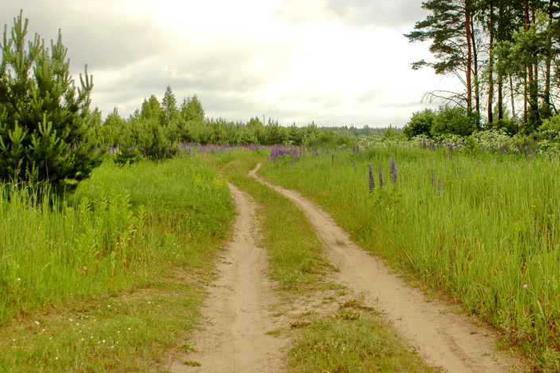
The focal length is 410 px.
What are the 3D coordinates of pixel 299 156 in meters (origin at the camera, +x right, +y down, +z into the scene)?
(1.05, -1.67, 22.25)

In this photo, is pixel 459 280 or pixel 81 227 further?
pixel 81 227

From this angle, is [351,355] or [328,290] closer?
[351,355]

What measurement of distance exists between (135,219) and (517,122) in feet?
89.6

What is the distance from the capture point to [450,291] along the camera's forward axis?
5.48 meters

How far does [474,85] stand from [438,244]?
25867 millimetres

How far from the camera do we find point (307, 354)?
398cm

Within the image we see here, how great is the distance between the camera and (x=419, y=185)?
9.65 metres

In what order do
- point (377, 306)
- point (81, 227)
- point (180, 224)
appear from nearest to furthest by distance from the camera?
point (377, 306)
point (81, 227)
point (180, 224)

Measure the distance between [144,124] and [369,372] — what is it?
2279 cm

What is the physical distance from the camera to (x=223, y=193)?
1306 cm

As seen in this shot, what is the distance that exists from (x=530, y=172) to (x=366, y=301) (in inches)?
201

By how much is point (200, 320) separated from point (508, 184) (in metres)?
6.05

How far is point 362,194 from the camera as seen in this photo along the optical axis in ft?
37.2

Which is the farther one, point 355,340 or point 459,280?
point 459,280

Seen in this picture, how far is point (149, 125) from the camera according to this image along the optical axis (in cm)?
2260

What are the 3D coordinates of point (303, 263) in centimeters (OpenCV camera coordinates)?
(42, 136, 714)

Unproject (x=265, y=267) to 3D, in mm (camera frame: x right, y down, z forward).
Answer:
(-264, 1477, 7446)

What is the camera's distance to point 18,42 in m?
7.74

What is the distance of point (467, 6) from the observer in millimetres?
28409

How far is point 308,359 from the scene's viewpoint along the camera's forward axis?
12.7ft

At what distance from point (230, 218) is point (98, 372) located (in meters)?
7.65

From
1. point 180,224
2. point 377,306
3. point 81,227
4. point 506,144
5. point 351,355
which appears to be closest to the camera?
point 351,355
